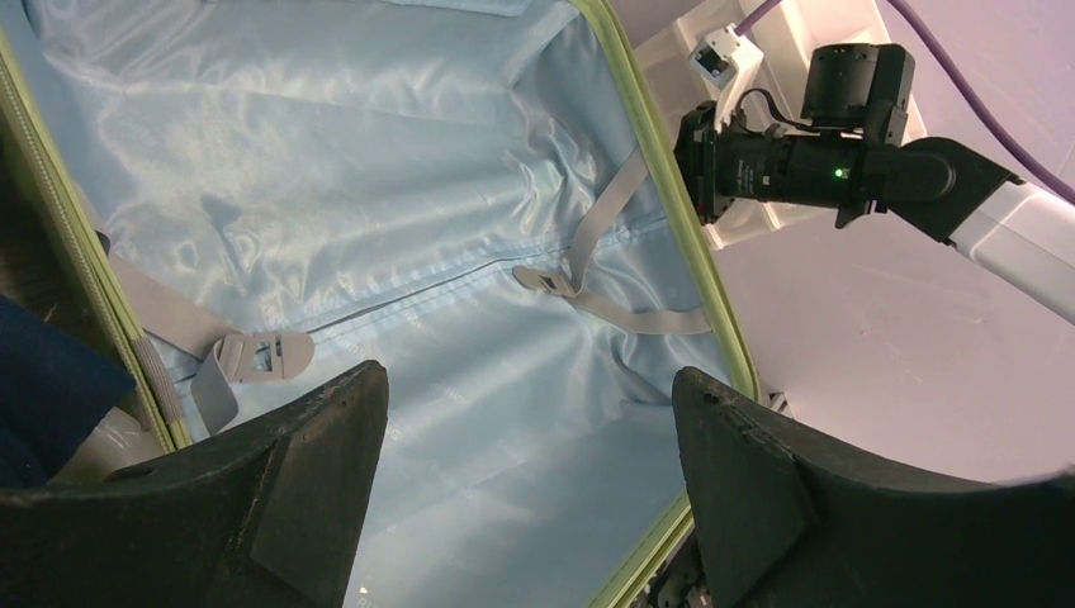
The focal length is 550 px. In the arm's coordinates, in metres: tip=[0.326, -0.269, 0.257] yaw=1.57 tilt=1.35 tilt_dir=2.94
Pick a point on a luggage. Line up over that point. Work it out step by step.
Luggage: at (337, 180)
Going straight down, the gripper lands at: (260, 460)
Error right in the image ≈ 0.012 m
Error up in the image ≈ 0.189 m
Image right, in the arm's axes = (cos(yaw), sin(yaw)) = (cos(1.57), sin(1.57)) = (0.001, 1.000)
Image up, in the arm's axes = (-sin(yaw), cos(yaw)) = (-1.000, 0.001)
Move = error right × image right + error up × image up = 0.012 × (0.001, 1.000) + 0.189 × (-1.000, 0.001) = (-0.189, 0.012) m
Target = tip + move = (0.326, -0.269) + (-0.189, 0.012) = (0.137, -0.257) m
Length of the move = √((-0.189)² + 0.012²) = 0.189 m
Already lined up (within 0.02 m)? 0.189 ≥ 0.02, so no
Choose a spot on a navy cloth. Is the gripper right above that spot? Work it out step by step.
Navy cloth: at (65, 385)
Going straight down, the gripper lands at: (260, 460)
Error right in the image ≈ -0.095 m
Error up in the image ≈ 0.002 m
Image right, in the arm's axes = (cos(yaw), sin(yaw)) = (cos(1.57), sin(1.57)) = (0.001, 1.000)
Image up, in the arm's axes = (-sin(yaw), cos(yaw)) = (-1.000, 0.001)
Move = error right × image right + error up × image up = -0.095 × (0.001, 1.000) + 0.002 × (-1.000, 0.001) = (-0.002, -0.095) m
Target = tip + move = (0.326, -0.269) + (-0.002, -0.095) = (0.324, -0.364) m
Length of the move = √((-0.002)² + (-0.095)²) = 0.095 m
Lined up (within 0.02 m)? 0.095 ≥ 0.02, so no
